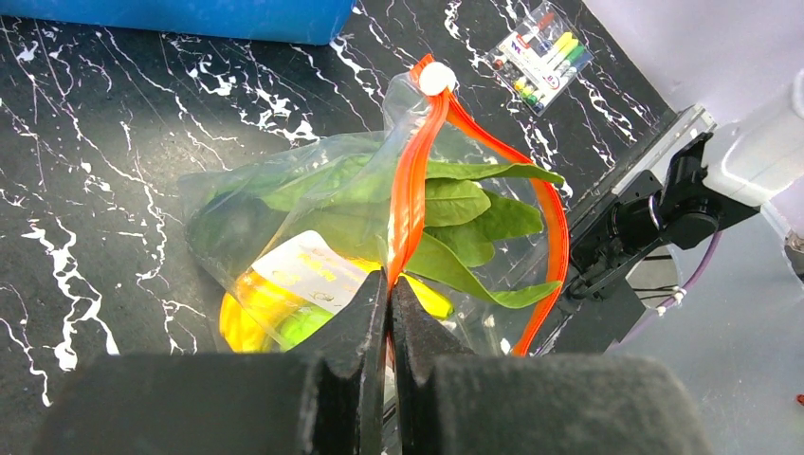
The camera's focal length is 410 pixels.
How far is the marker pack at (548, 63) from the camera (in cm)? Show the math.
Actual span ~ 10.0 cm
Opposite edges: (515, 30), (568, 83)
Apparent span = sqrt((568 - 515)**2 + (83 - 30)**2) = 75 px
Depth = focal length * actual span / apparent span = 410 * 10.0 / 75 = 54.7 cm
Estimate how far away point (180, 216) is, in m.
0.340
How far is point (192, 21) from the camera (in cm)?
36.6
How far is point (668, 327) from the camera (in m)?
0.486
